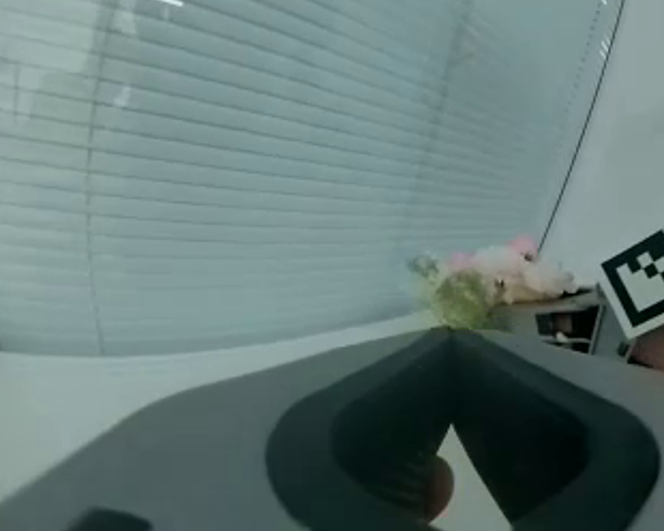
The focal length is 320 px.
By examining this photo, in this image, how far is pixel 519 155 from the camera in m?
0.537

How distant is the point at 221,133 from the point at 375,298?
35.4cm

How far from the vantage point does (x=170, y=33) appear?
267 mm

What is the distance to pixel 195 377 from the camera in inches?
16.62

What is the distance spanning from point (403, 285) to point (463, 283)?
28.1cm

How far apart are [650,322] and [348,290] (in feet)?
1.370

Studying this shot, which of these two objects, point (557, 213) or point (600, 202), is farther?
point (557, 213)

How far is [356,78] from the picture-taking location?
352mm

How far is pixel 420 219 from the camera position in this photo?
0.514 m

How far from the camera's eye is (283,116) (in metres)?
0.351

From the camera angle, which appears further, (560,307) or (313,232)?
(313,232)

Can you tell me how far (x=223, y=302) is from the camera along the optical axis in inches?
17.88

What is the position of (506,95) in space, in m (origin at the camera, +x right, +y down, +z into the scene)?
(0.290, -0.290, 0.445)

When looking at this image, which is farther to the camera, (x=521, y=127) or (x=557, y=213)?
(x=557, y=213)

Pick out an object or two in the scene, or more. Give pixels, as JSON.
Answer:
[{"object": "reddish-brown vase", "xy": [433, 497]}]

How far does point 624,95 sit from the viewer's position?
488 millimetres

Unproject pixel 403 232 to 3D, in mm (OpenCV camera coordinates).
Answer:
(113, -51, 513)

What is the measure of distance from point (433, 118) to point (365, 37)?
0.528ft
